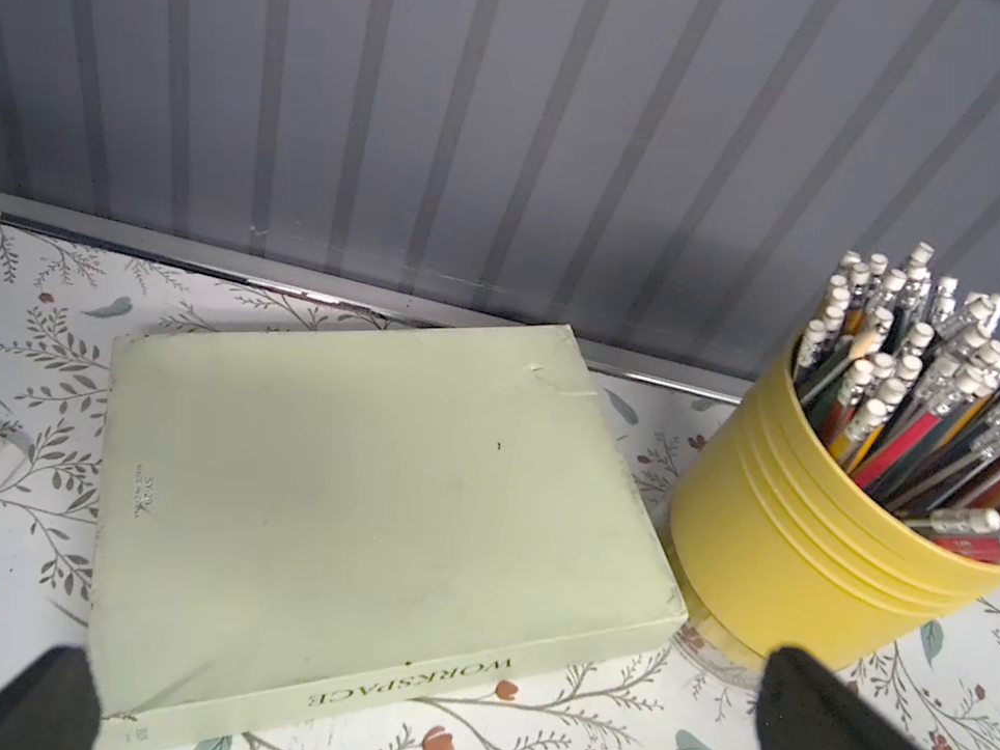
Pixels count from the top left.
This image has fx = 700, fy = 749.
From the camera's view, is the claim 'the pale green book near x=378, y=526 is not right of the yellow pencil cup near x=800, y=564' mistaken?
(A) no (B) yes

(A)

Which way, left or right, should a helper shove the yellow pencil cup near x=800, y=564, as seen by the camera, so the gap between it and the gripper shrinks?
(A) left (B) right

(A)

